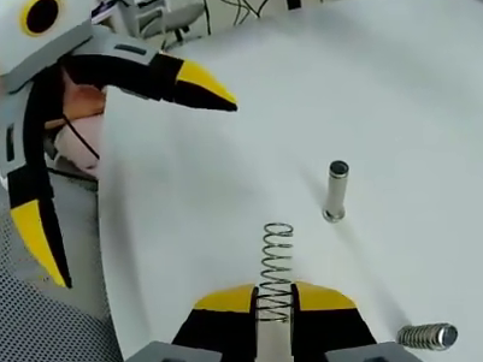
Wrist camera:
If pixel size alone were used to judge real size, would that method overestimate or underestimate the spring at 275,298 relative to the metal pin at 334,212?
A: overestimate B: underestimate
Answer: A
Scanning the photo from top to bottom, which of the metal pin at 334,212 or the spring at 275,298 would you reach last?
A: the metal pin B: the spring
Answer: B
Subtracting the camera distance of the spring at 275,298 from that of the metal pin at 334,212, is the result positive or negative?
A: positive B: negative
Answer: A
